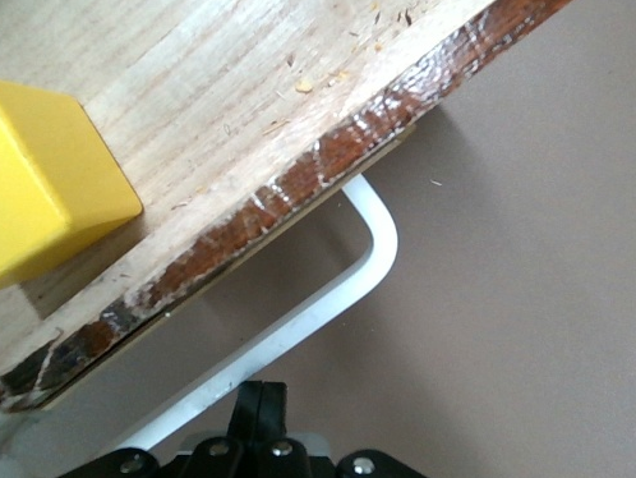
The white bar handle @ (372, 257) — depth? Looks like 14.7 cm.
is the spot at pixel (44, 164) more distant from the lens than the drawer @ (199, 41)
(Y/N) N.
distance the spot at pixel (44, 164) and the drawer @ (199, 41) The distance is about 7.0 cm.
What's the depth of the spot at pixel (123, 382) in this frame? Around 31.4 cm.
